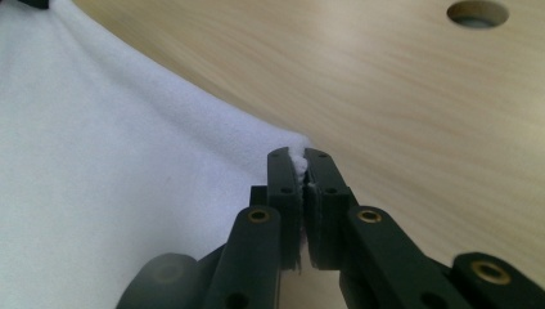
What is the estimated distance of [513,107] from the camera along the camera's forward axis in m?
0.20

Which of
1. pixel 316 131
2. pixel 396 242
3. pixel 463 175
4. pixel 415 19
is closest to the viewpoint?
pixel 396 242

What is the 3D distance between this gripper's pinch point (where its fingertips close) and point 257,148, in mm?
58

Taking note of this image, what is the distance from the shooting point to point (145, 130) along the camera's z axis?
0.674ft

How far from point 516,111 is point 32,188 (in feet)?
1.17

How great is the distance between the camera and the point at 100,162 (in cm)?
20.3

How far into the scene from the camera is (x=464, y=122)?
0.20m

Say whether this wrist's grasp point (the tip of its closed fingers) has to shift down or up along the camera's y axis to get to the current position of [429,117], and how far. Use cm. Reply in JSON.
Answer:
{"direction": "up", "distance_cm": 3.3}

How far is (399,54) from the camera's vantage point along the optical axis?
0.813 feet

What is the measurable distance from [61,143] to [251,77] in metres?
0.17

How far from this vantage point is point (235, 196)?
170 mm

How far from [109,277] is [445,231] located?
202 mm

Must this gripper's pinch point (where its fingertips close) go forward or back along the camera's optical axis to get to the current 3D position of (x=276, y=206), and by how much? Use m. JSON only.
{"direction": "back", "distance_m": 0.035}

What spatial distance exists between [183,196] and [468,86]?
227mm

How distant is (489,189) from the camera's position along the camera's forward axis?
170 millimetres

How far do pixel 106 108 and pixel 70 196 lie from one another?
0.237 ft

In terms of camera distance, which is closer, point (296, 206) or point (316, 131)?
point (296, 206)

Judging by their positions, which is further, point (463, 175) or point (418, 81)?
point (418, 81)

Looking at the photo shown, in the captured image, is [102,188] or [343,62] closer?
[102,188]

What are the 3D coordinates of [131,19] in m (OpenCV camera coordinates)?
(-0.190, -0.182, 0.376)

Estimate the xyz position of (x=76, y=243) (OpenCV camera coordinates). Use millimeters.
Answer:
(-127, 58, 179)

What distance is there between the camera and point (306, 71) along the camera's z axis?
25.6 cm

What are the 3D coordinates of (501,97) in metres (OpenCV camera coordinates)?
(0.170, -0.042, 0.205)

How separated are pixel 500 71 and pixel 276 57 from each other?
0.19 m

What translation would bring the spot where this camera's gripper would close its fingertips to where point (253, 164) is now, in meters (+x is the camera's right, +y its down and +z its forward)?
(-0.020, 0.000, 0.058)

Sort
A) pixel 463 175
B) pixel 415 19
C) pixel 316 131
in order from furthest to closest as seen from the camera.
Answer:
pixel 415 19, pixel 316 131, pixel 463 175

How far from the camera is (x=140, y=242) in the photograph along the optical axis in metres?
0.17
